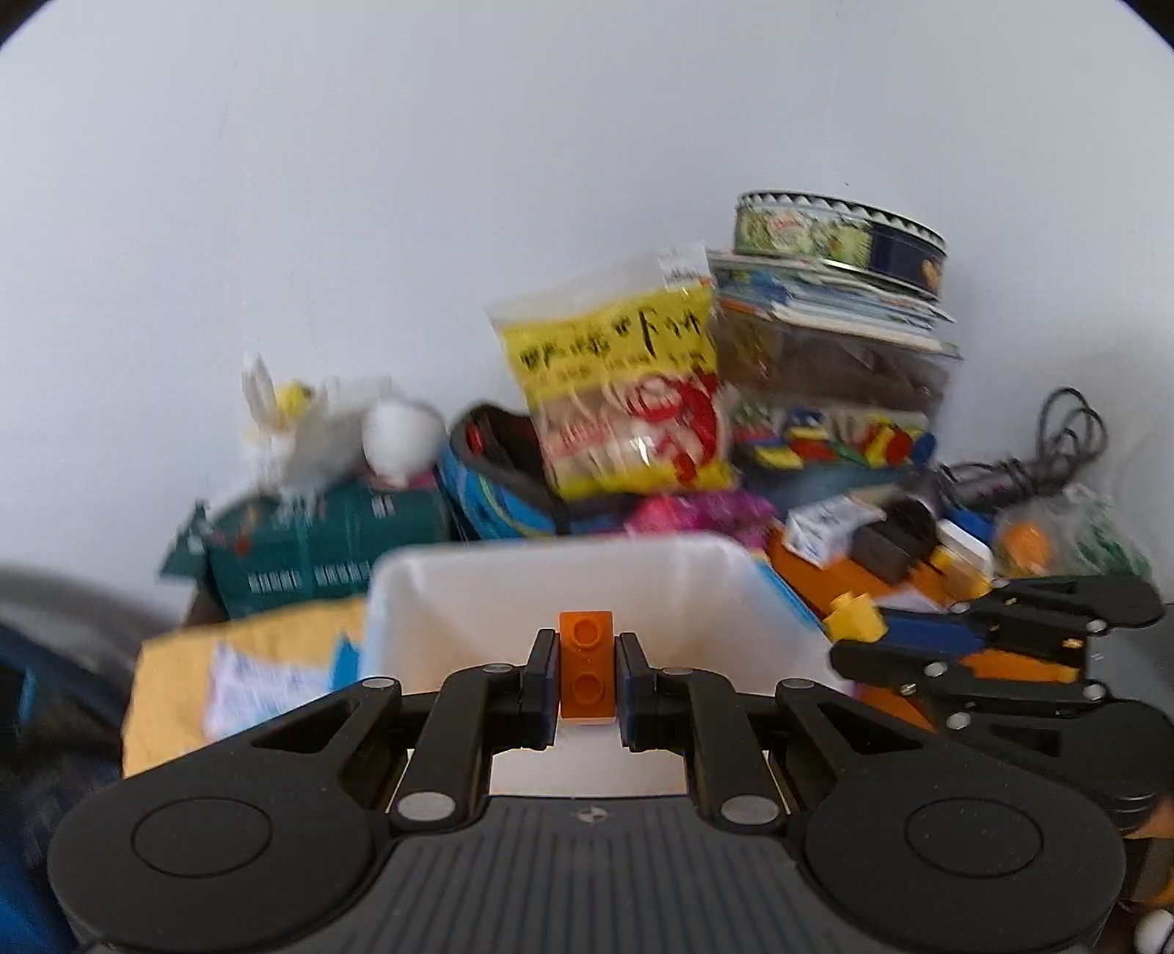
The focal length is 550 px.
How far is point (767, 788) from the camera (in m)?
0.064
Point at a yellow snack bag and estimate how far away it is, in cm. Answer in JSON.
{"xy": [624, 388], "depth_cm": 59.8}
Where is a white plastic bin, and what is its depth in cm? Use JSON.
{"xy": [557, 587], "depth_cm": 41.1}
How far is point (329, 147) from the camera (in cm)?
47.3
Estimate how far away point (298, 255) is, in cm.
52.7
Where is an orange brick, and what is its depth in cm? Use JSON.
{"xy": [585, 666], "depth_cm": 14.4}
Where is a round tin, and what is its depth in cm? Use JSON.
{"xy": [837, 235], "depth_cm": 44.6}
